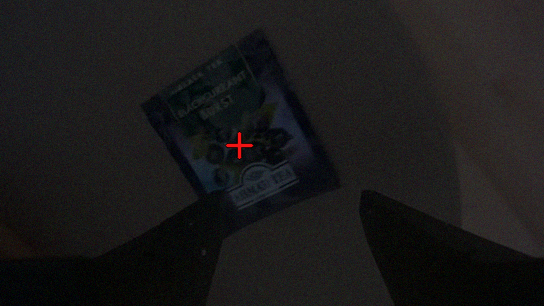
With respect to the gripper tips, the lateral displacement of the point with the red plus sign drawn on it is 2.4 cm to the left.
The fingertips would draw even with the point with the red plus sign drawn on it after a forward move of 2.6 cm.
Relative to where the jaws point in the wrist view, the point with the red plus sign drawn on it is 1.5 cm up.
